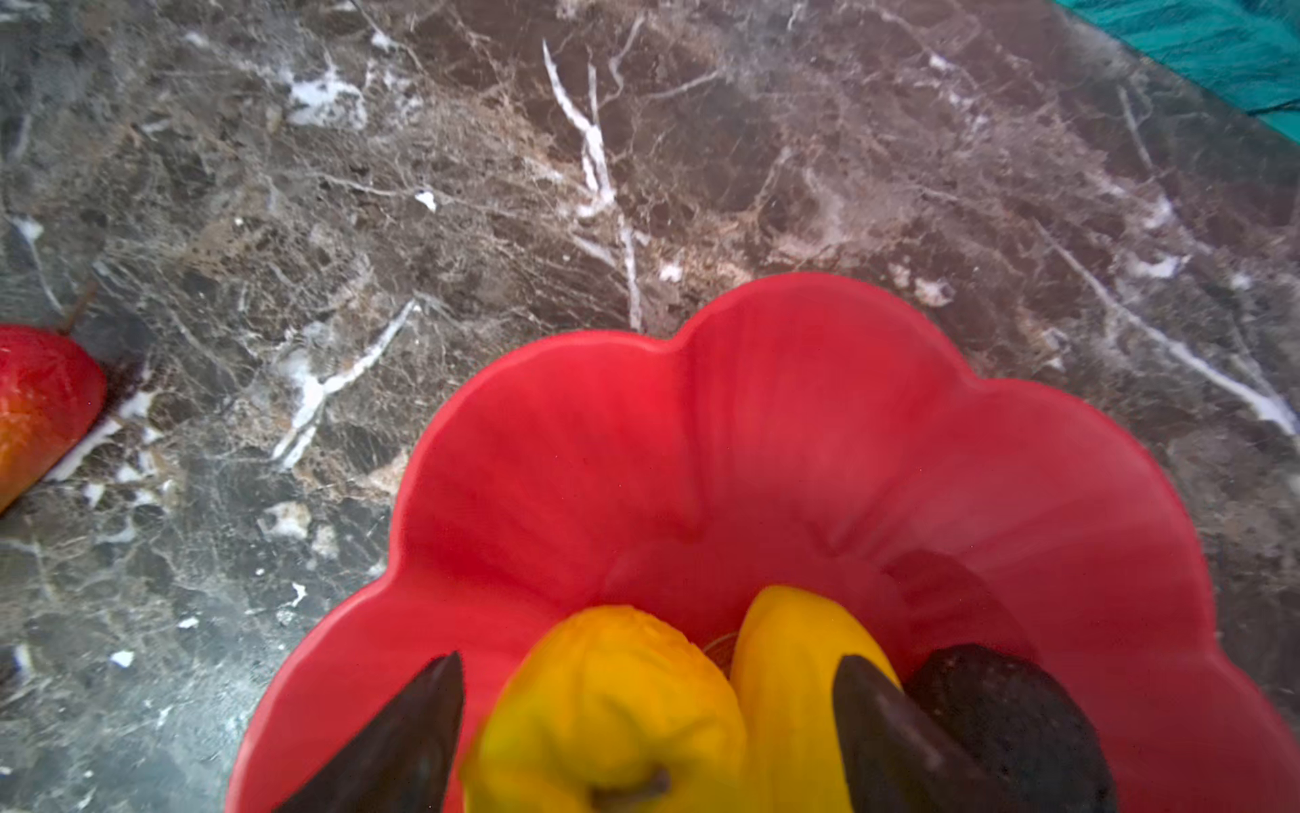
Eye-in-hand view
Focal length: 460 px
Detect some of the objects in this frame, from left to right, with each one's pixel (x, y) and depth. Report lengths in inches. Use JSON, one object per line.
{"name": "yellow bell pepper", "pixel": [615, 704], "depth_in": 3.7}
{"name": "yellow bell pepper", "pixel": [791, 643], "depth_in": 4.8}
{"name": "red bowl", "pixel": [818, 433], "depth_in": 5.8}
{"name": "dark avocado", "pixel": [1017, 722], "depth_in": 4.7}

